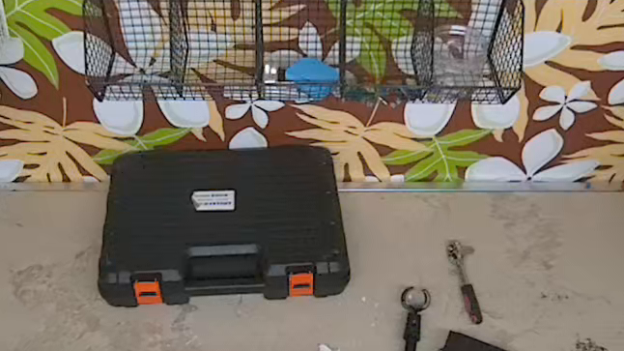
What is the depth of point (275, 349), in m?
1.03
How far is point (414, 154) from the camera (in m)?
1.23
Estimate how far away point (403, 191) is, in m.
1.24
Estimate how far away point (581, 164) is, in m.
1.24
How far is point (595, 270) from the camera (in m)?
1.13
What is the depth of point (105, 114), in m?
1.16
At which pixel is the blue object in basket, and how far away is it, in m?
(315, 78), 0.965 m
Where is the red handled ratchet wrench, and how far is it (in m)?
(455, 249), 1.120 m
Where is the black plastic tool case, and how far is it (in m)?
(178, 222), 1.087 m
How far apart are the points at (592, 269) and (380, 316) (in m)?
0.36
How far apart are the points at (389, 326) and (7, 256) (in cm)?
62.9
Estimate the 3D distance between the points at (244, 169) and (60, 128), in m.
0.31
